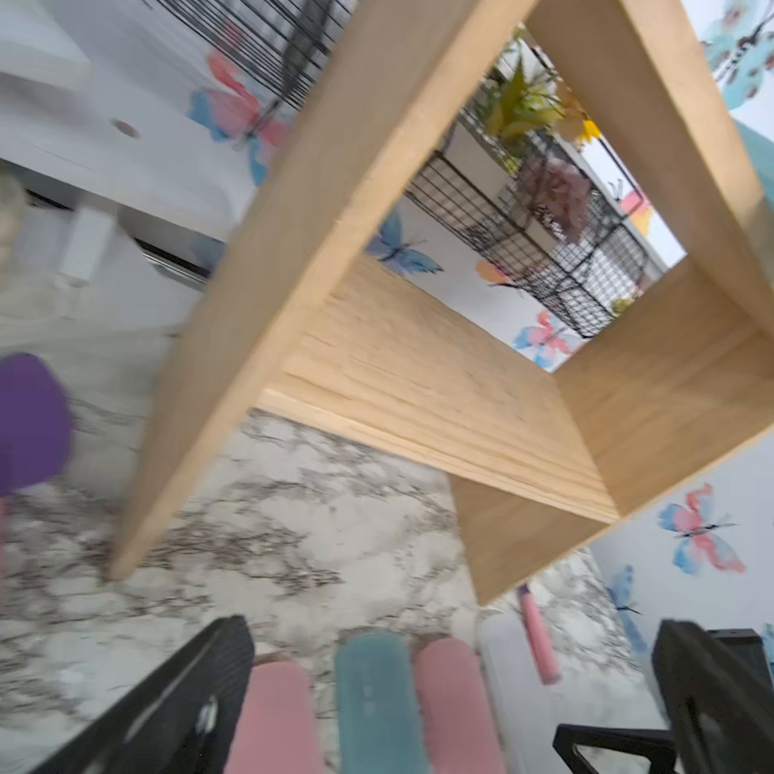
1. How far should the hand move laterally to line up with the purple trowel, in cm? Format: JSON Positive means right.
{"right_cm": -31.6}
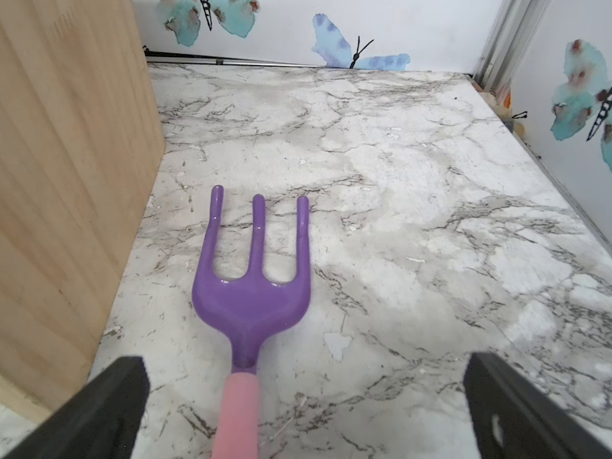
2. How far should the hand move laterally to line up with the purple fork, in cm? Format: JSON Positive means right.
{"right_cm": -3.1}
